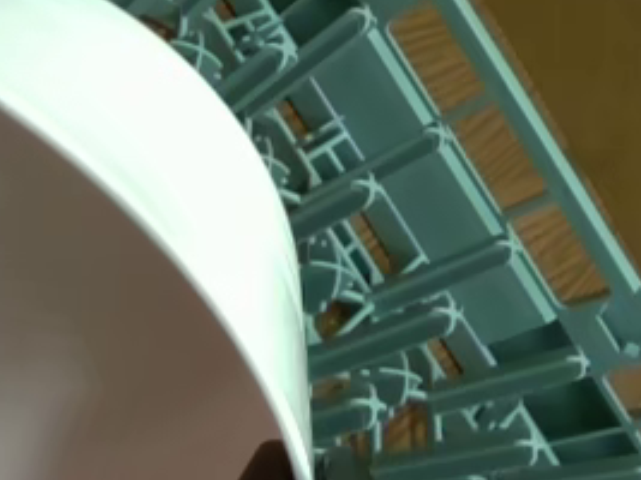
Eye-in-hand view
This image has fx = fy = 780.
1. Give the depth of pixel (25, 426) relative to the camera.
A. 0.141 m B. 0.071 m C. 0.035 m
A
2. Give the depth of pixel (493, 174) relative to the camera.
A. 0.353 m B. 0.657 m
A
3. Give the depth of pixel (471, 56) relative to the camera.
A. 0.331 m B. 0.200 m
A
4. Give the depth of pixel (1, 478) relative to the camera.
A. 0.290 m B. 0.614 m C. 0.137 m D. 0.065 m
C
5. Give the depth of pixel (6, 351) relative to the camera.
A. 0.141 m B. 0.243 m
A
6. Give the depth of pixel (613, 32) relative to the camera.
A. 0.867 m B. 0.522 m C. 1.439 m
B
